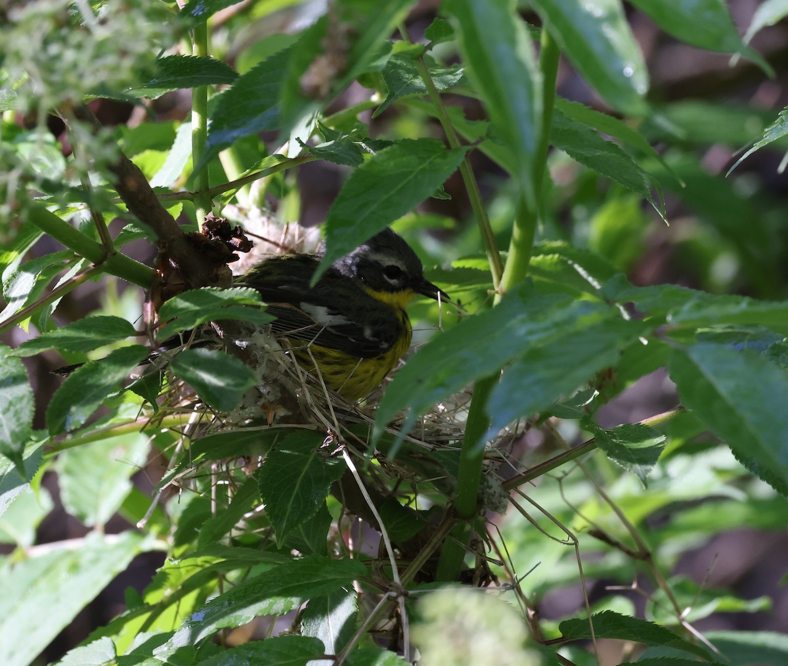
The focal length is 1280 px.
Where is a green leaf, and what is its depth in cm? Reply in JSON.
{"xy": [480, 354], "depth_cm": 43.5}
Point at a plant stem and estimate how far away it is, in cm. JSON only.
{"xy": [505, 281], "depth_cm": 48.9}
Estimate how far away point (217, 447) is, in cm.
56.6
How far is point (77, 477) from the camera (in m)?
0.707
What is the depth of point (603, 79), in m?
0.413
